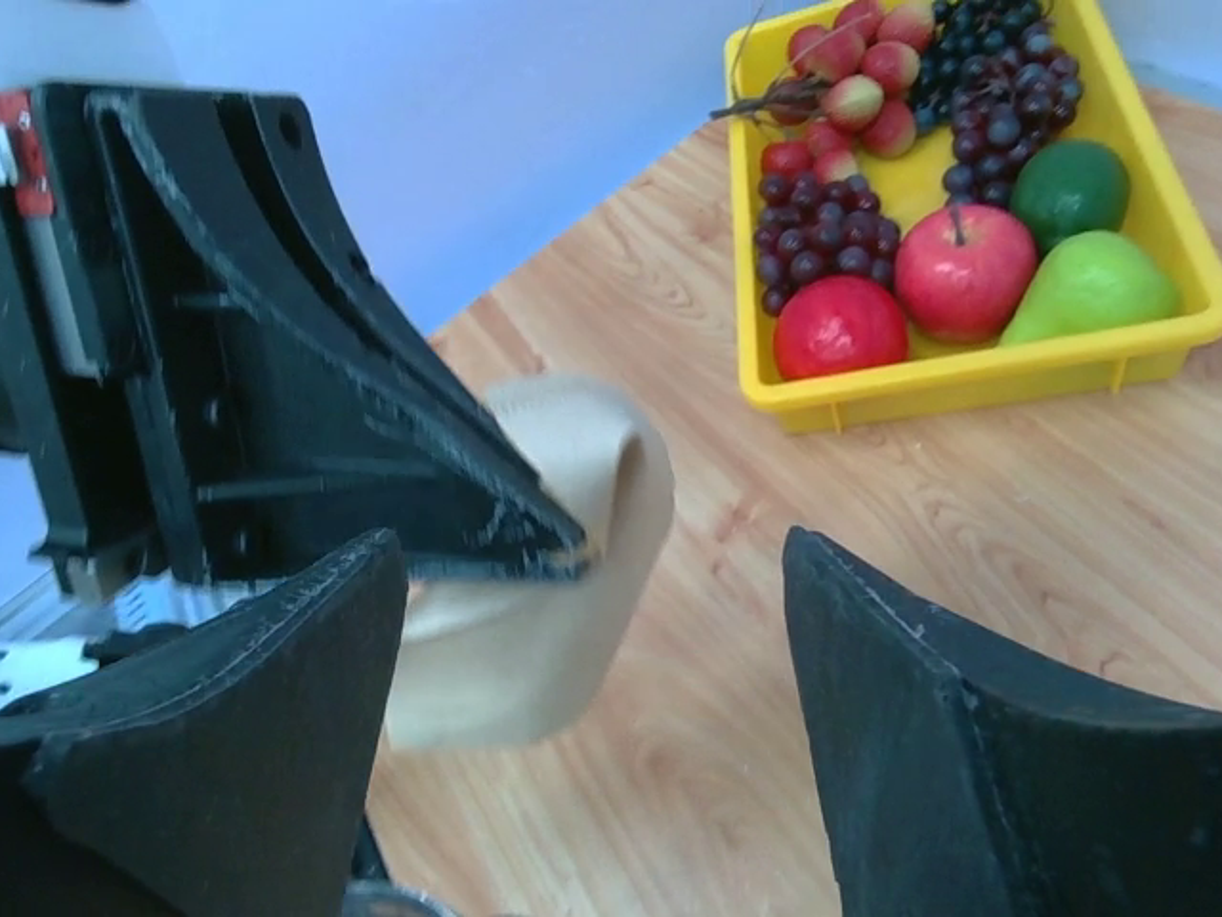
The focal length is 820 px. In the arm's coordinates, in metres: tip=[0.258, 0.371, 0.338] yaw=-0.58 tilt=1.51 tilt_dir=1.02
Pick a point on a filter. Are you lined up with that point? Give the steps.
Filter: pixel (539, 660)
Spot straight below the gripper: (814, 856)
Offset right in the picture ~ -0.028 m
Offset up in the picture ~ 0.002 m
Picture right, in the arm's axes = (cos(yaw), sin(yaw)) = (cos(-0.58), sin(-0.58)) = (0.836, -0.548)
Picture up, in the arm's axes = (-sin(yaw), cos(yaw)) = (0.548, 0.836)
Move = offset right * picture right + offset up * picture up = -0.028 * (0.836, -0.548) + 0.002 * (0.548, 0.836) = (-0.022, 0.017) m
Target = tip + move = (0.258, 0.371) + (-0.022, 0.017) = (0.236, 0.388) m
Distance to move = sqrt((-0.022)**2 + 0.017**2) = 0.028 m
Lined up (within 0.02 m)? 0.028 >= 0.02, so no
